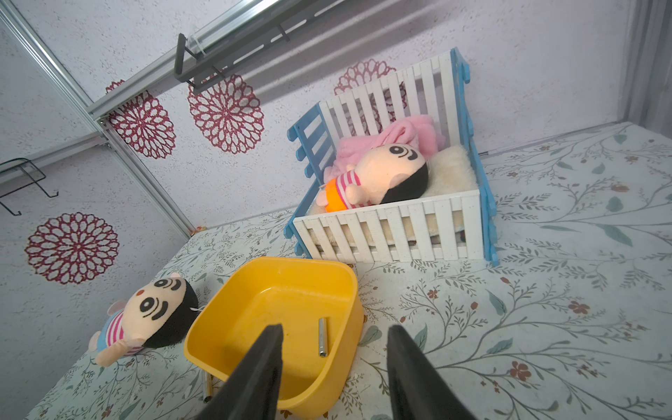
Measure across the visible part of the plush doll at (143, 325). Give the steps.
Physical size ≈ 9.0 cm
Opposite edges: (130, 298), (155, 347)
Apparent size = √((155 − 130)² + (347 − 298)²) = 55 px
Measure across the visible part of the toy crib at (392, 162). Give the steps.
Physical size ≈ 34.3 cm
Opposite edges: (391, 261), (393, 73)
Apparent size = √((393 − 391)² + (261 − 73)²) = 188 px
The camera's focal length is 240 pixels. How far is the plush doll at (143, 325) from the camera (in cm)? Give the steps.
Distance = focal length × physical size / apparent size = 240 × 9.0 / 55 = 39.3 cm
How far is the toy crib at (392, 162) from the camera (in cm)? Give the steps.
Distance = focal length × physical size / apparent size = 240 × 34.3 / 188 = 43.8 cm
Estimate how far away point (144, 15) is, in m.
0.534
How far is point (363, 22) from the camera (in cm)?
47.8
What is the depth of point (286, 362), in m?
0.316
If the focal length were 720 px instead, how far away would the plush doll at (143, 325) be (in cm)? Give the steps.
Distance = focal length × physical size / apparent size = 720 × 9.0 / 55 = 117.8 cm
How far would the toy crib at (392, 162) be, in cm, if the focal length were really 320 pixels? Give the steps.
Distance = focal length × physical size / apparent size = 320 × 34.3 / 188 = 58.4 cm
